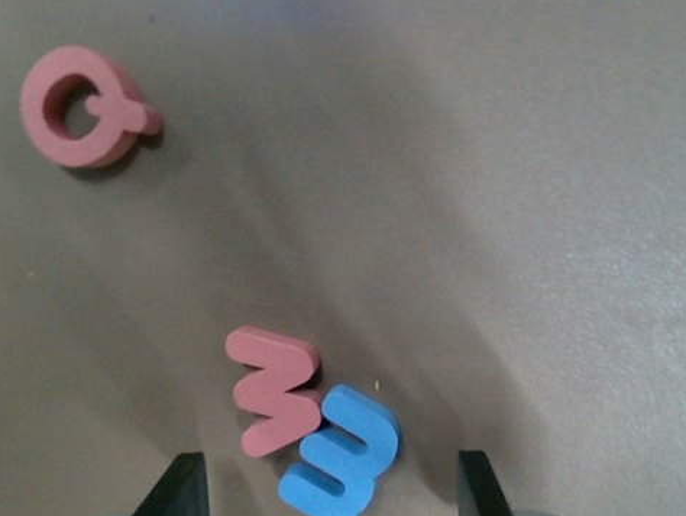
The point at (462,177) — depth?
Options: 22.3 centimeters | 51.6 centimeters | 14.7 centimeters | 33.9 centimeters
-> 14.7 centimeters
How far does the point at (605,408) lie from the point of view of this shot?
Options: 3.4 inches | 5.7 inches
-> 5.7 inches
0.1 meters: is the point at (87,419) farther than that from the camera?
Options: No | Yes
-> Yes
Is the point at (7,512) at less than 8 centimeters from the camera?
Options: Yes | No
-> No
